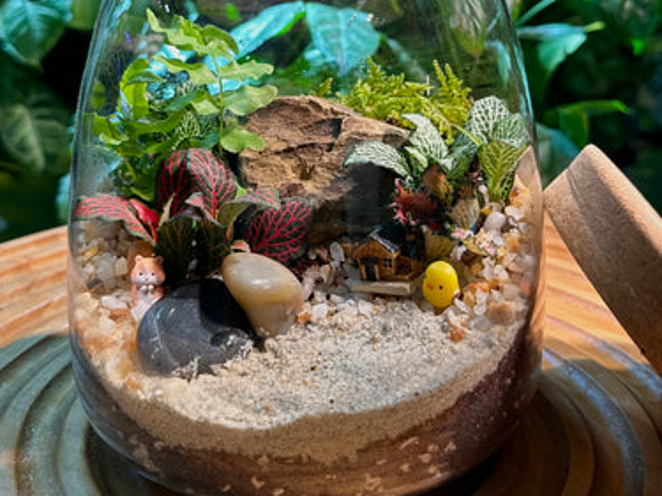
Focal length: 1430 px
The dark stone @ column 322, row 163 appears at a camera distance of 48 cm.
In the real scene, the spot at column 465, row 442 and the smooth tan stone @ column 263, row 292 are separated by 8 cm, point to point.
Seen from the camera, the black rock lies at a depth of 44 cm.
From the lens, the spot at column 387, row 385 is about 44 cm away.
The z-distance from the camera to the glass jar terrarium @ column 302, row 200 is 47 cm.
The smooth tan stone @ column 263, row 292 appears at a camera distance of 44 cm.
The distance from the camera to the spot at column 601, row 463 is 48 cm.
